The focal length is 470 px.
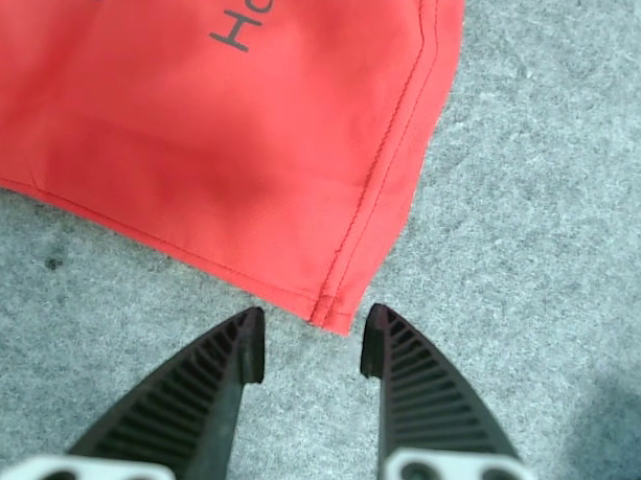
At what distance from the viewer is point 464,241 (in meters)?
0.221

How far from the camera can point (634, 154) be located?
23.0 cm

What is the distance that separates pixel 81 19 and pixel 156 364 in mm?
150

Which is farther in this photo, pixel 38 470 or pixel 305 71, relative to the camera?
pixel 305 71

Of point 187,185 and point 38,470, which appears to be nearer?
point 38,470

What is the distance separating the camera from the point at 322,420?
21.5cm

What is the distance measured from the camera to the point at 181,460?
0.082 m

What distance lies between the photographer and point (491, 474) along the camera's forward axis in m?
0.075

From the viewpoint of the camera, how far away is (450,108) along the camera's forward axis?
8.73 inches

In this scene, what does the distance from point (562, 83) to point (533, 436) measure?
0.165m

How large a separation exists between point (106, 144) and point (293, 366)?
0.125 meters

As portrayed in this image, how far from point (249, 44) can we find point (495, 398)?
0.629ft

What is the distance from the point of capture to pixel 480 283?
22.1 cm

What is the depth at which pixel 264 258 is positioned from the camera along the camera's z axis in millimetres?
203

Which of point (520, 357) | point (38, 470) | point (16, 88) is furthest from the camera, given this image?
point (520, 357)

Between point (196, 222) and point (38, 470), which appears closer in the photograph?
point (38, 470)

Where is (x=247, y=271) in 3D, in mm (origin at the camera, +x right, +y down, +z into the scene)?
(-31, 13, 203)

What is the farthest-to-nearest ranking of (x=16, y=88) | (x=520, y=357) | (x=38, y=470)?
(x=520, y=357), (x=16, y=88), (x=38, y=470)

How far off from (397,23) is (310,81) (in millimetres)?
44

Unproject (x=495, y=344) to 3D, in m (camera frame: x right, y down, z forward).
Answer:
(0.080, 0.048, 0.222)

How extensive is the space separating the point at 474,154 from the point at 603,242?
0.074 meters

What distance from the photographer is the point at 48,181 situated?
19.6cm

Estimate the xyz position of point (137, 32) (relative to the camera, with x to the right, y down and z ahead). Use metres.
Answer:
(-0.076, -0.086, 0.196)
